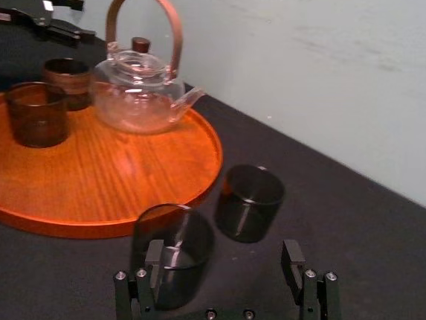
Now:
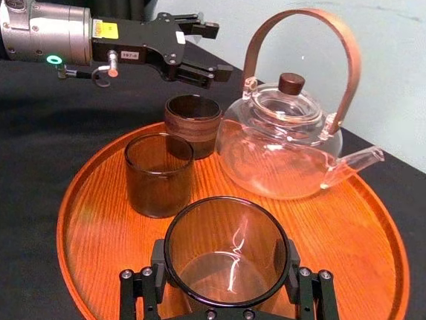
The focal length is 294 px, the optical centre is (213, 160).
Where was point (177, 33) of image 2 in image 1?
[44, 1]
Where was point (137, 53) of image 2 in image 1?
[8, 16]
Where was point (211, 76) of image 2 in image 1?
[77, 37]
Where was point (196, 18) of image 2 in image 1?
out of view
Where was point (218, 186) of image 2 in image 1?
[94, 129]
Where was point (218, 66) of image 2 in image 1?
[83, 30]
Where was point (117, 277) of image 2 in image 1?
[8, 183]
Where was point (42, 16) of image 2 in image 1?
out of view
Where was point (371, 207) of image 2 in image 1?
[208, 135]
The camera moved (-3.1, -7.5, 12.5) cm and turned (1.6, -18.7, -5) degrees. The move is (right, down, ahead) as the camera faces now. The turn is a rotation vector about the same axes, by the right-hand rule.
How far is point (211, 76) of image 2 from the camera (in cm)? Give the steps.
Match in image 1: (77, 37)
Lens distortion: small
Corrected for the turn = (77, 37) rotated by (-1.6, 18.7, 5) degrees = (192, 50)
Parallax in y = 50 - 76 = -26 px
Pixels from centre = 50 - 160 = -110 px
Depth = (focal length × move down - pixels from centre × move ahead) / parallax = (294 × (-7.5) - (-110) × 12.5) / (-26) = (-2205 - (-1375)) / (-26) = -830 / (-26) = 31.9 cm
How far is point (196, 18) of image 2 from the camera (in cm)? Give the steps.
Match in image 1: out of view, so can't triangulate
Depth by eye ≈ 36.2 cm
